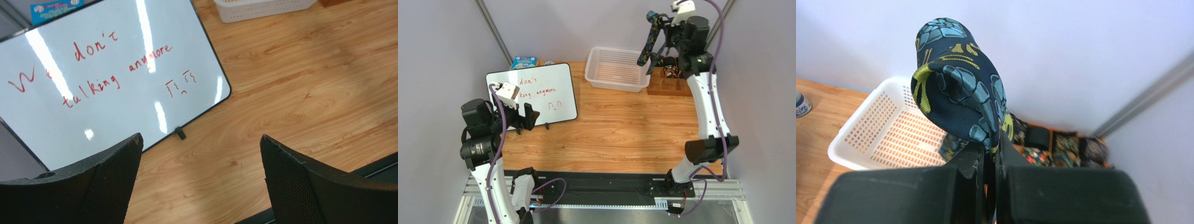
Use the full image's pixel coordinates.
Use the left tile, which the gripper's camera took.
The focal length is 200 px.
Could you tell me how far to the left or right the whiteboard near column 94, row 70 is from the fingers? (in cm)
20.7 cm to the left
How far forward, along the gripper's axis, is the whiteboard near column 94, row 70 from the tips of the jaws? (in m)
0.225 m
